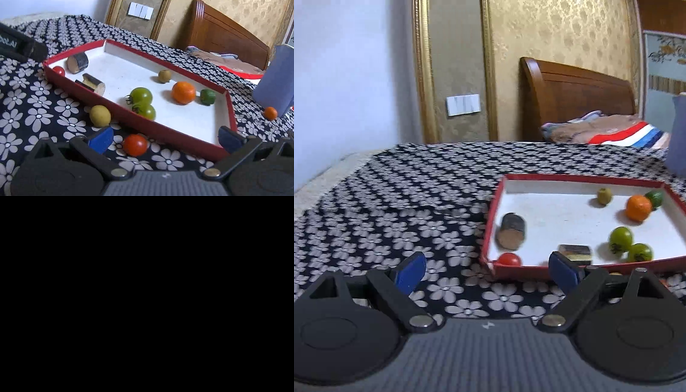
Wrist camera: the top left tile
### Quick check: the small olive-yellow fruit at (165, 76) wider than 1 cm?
yep

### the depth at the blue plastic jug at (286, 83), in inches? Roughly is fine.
16 in

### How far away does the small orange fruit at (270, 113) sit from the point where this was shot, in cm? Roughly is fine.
38 cm

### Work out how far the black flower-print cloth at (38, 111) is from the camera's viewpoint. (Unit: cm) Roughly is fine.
15 cm

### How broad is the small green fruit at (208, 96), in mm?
33 mm

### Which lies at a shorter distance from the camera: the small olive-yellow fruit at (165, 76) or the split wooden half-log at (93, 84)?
the split wooden half-log

